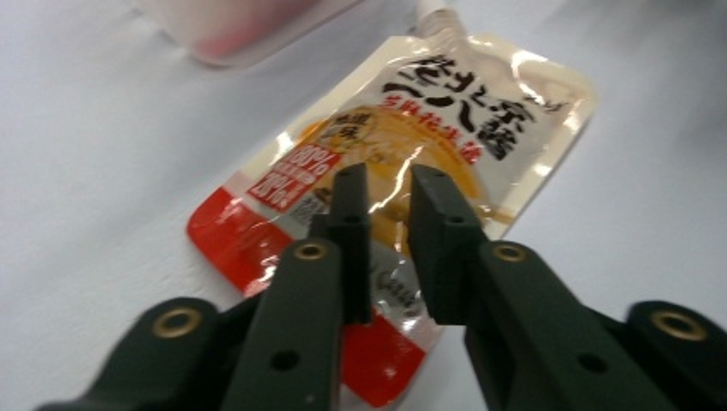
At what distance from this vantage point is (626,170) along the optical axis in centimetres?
15.7

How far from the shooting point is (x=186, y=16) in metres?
0.15

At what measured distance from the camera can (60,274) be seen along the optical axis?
0.13m

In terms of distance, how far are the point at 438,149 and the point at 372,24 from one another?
0.10m

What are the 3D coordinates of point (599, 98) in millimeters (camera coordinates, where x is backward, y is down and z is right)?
(-177, -52, 113)

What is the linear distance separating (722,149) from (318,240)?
0.19 meters

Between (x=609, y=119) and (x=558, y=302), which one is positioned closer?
(x=558, y=302)

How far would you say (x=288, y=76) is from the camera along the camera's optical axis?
6.93 inches

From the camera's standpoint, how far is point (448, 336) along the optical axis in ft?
0.40

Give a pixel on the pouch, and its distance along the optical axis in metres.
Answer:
(444, 120), 0.143 metres

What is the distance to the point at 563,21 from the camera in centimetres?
20.5

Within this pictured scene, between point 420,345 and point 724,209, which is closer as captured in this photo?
point 420,345

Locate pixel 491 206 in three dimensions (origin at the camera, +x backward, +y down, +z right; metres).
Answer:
(-0.136, 0.000, 0.047)

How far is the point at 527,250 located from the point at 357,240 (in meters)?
0.04

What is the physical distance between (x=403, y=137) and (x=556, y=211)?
0.221 ft

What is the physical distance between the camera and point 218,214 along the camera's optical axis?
13.2cm

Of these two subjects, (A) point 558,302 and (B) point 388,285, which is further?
(B) point 388,285

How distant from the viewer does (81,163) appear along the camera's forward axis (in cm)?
14.8
